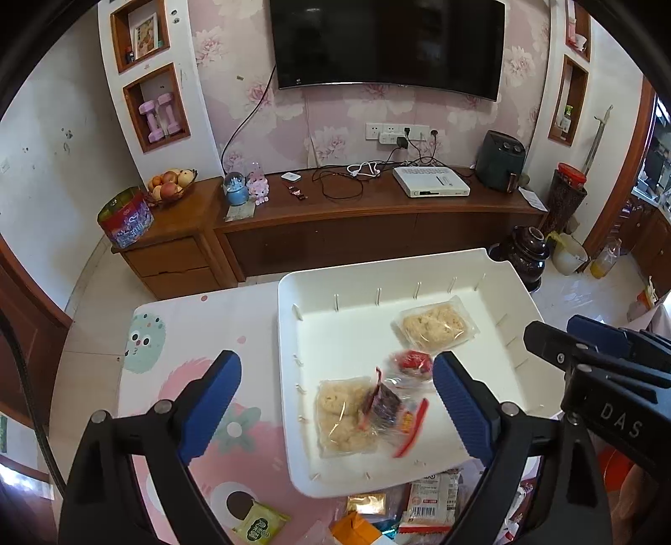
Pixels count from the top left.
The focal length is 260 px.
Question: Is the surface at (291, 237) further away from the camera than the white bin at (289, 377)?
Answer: Yes.

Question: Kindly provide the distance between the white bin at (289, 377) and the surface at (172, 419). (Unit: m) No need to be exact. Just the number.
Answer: 0.19

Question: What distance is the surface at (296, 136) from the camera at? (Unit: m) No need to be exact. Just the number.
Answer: 1.10

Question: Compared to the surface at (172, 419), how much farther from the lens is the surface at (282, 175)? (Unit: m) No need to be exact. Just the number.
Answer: 1.16

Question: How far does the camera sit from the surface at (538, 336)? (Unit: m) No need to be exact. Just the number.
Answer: 0.12

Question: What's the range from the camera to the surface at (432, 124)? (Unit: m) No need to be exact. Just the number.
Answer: 1.08

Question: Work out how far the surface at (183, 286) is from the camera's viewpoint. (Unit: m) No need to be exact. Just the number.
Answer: 1.08

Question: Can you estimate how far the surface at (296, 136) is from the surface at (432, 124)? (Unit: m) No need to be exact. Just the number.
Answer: 0.71

